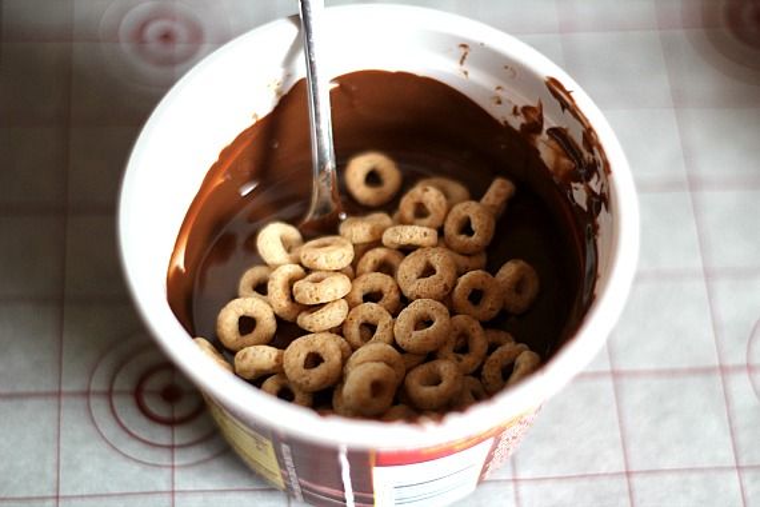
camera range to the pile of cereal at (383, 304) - 33cm
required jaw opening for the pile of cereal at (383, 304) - 7cm
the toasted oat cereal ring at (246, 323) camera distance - 33cm
